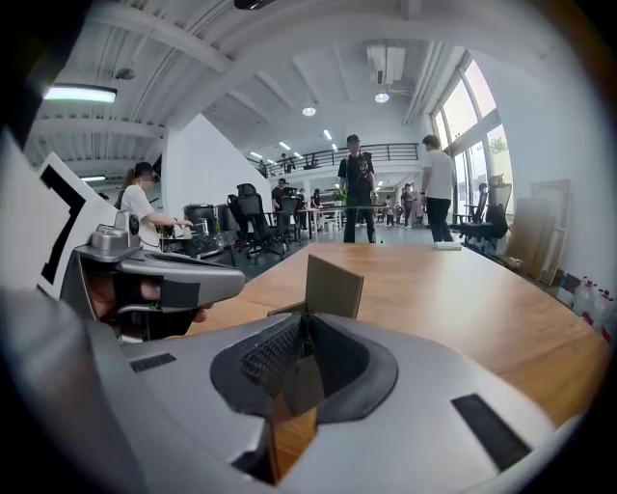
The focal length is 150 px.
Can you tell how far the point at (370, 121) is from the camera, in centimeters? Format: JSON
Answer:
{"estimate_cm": 444.5}
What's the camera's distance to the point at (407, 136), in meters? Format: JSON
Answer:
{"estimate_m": 4.114}
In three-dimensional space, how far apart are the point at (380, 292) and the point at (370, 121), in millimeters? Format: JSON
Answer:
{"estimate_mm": 6810}
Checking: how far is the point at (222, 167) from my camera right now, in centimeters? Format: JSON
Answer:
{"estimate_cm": 307.6}
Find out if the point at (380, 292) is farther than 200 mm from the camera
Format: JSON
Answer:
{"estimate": true}
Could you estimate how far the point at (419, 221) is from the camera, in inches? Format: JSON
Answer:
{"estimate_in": 159.0}
